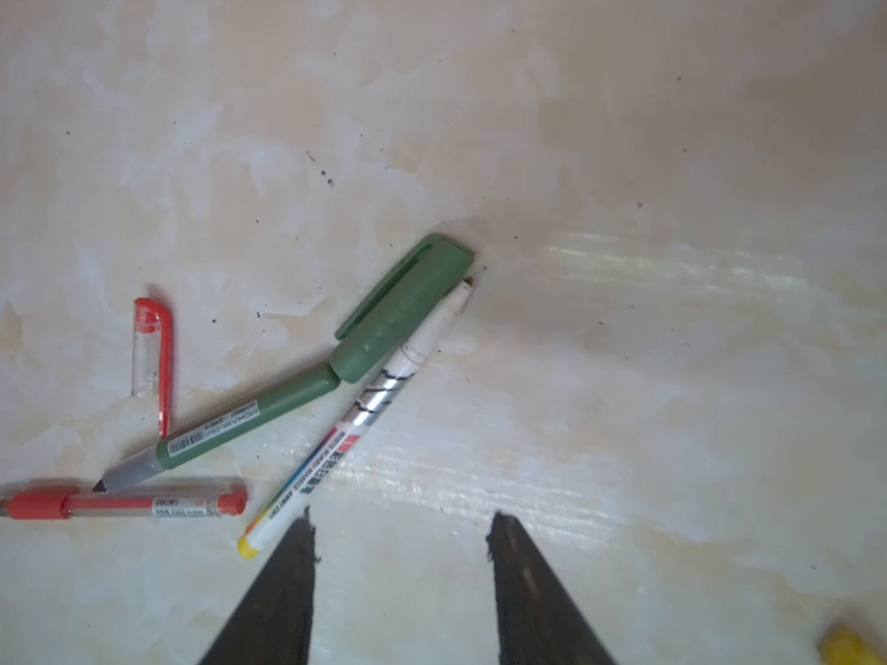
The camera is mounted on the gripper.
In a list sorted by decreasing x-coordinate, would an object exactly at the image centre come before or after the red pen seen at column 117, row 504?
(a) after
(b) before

b

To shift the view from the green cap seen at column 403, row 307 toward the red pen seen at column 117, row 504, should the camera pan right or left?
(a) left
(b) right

a

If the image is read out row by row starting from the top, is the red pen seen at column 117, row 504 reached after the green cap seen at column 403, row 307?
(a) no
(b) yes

b

